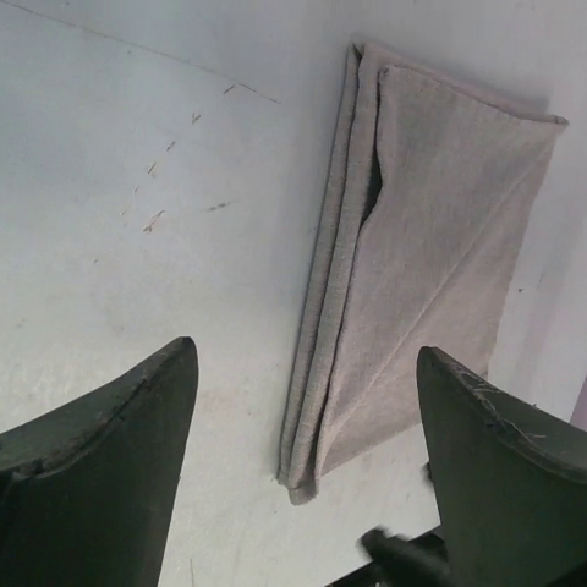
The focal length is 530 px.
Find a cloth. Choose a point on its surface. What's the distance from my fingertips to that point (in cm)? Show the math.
Where the fingertips would meet: pixel (306, 358), depth: about 14.9 cm
Cloth: pixel (440, 153), depth: about 32.5 cm
Ahead = object depth - fingertip depth = 32.5 - 14.9 = 17.6 cm
Right of the fingertips: about 8.1 cm
Down from the fingertips: about -10.6 cm
Straight-line distance = sqrt(ahead^2 + right^2 + down^2) = sqrt(17.6^2 + 8.1^2 + (-10.6)^2) = 22.1 cm
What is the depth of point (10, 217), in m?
0.168
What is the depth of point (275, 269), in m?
0.261
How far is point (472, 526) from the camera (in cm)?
9.9
